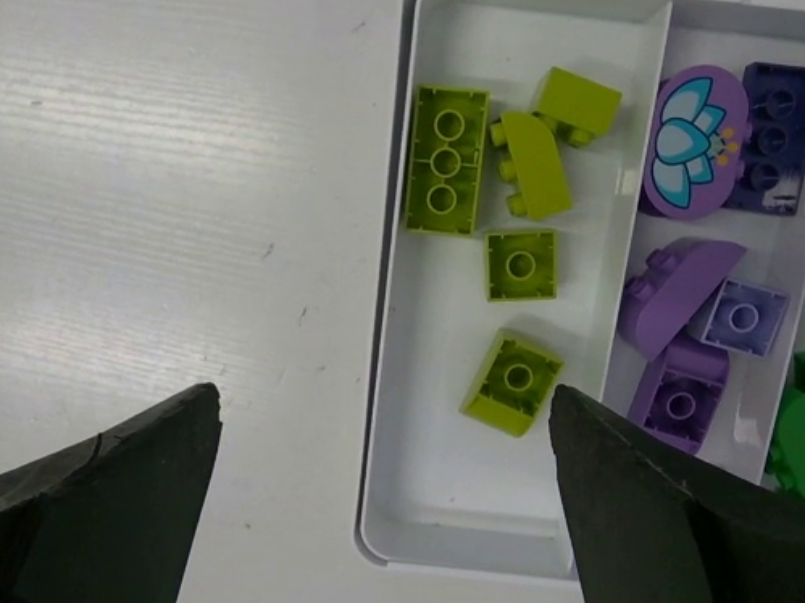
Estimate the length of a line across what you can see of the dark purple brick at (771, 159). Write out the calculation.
Physical span ≈ 6.4 cm
Edge pixels: (764, 213), (786, 64)
Apparent span = √((786 − 764)² + (213 − 64)²) = 151 px
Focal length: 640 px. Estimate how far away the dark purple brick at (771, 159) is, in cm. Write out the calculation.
Distance = focal length × physical span / apparent span = 640 × 6.4 / 151 = 27.1 cm
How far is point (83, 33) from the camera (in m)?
0.299
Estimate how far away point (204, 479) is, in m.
0.138
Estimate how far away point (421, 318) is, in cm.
31.7
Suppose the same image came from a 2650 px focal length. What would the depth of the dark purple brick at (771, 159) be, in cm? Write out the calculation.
Distance = focal length × physical span / apparent span = 2650 × 6.4 / 151 = 112.3 cm
